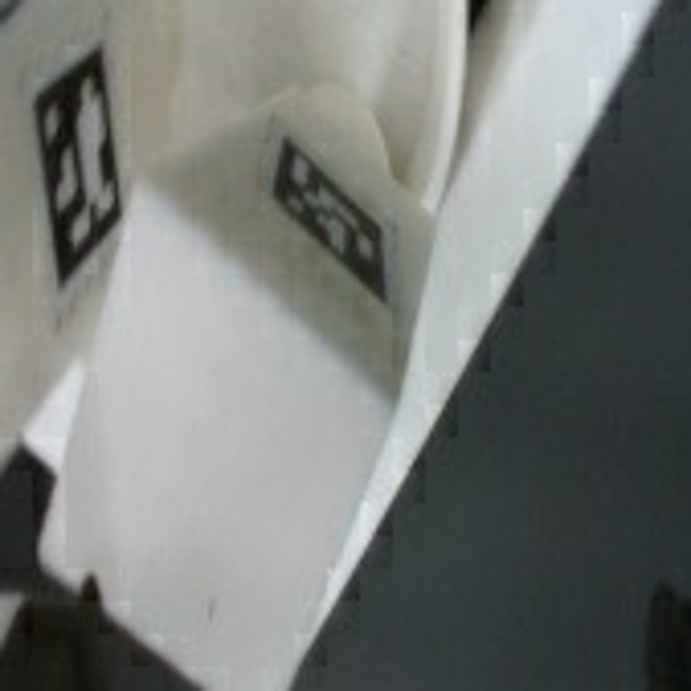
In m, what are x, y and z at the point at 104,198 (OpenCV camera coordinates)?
(-0.046, -0.016, 0.123)

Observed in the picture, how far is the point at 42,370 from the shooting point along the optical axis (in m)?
0.108

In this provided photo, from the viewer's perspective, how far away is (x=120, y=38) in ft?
0.415

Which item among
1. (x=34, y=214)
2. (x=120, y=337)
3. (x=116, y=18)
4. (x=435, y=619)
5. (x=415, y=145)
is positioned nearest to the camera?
(x=120, y=337)

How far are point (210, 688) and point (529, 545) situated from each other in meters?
0.148

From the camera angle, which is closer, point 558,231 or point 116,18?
point 116,18

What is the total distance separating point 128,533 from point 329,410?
2.9 centimetres

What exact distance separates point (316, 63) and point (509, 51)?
4.8 centimetres

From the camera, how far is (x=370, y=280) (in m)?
0.101

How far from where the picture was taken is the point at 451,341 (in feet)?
0.534

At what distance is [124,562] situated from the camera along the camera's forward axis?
89 mm

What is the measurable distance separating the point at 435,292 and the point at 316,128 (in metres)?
0.045

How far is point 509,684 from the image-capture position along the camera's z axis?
0.771ft

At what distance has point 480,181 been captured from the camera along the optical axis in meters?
0.152

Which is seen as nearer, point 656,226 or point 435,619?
point 656,226

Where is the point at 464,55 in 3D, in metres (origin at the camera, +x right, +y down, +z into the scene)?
(0.026, -0.037, 0.144)

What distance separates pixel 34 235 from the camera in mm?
104
